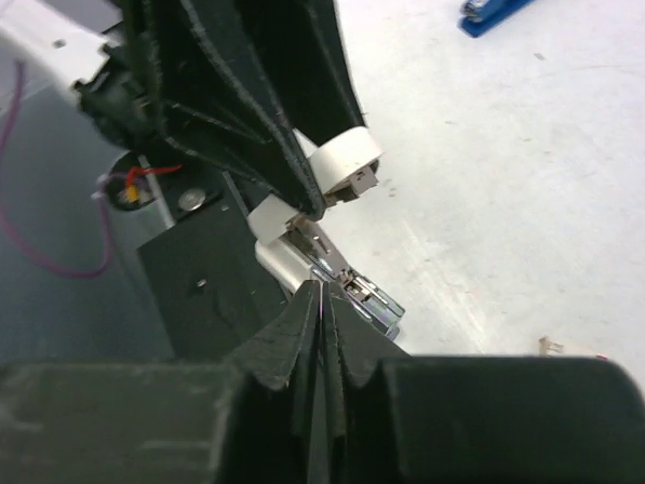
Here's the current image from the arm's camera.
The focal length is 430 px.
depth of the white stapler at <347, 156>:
163 millimeters
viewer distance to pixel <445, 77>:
491 millimeters
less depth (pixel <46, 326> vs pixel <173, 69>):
Pixel <173, 69>
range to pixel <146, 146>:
481 millimeters
